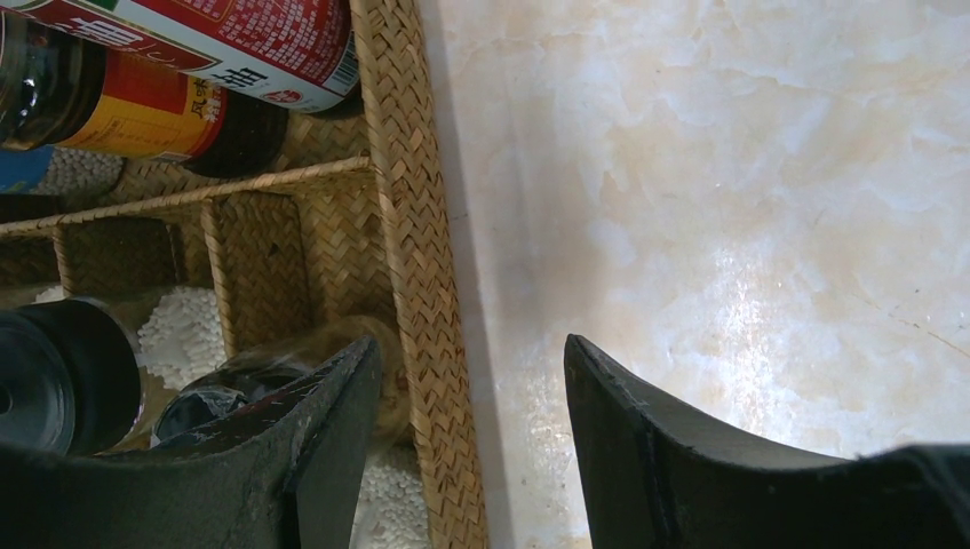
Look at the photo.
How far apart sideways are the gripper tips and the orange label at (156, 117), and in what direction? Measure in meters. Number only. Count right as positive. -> -0.124
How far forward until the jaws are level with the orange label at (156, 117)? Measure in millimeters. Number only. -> 90
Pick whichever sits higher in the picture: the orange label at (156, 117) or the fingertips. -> the orange label at (156, 117)
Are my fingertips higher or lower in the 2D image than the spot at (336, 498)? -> higher
